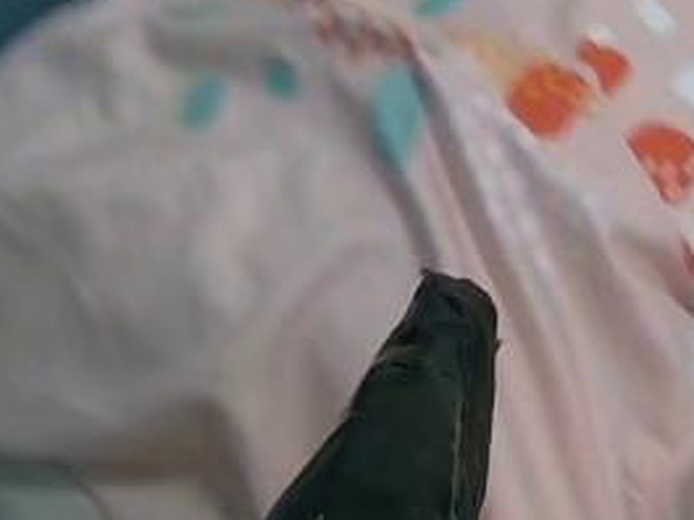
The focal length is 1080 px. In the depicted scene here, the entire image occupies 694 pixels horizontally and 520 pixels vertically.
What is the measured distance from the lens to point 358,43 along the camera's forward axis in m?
0.390

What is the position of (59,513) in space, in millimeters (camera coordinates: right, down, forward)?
(-120, 108, 493)

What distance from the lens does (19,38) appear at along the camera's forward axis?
51.2cm

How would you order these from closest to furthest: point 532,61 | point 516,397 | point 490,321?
point 490,321 < point 516,397 < point 532,61

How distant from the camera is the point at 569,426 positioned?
1.132 feet

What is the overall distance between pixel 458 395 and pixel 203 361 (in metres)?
0.304

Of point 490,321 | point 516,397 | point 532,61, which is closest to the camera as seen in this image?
point 490,321

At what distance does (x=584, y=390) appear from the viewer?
13.78 inches

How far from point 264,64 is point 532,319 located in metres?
0.144

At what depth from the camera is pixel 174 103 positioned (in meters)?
0.429

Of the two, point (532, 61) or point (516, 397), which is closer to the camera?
point (516, 397)

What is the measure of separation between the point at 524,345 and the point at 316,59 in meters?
0.132

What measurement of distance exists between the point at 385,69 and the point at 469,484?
1.013 ft

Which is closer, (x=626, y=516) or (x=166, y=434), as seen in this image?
(x=626, y=516)

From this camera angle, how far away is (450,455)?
0.077m

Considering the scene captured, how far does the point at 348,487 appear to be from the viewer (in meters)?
0.074

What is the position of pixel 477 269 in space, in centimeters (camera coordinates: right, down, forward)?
(4.4, 0.3, 35.9)

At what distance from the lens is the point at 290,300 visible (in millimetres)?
374

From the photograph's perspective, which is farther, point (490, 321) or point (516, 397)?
point (516, 397)

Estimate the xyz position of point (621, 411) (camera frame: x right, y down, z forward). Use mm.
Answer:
(91, 51, 351)

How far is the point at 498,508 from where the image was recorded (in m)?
0.333

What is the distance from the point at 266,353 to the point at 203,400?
0.029 meters

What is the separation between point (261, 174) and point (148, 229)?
0.045 metres
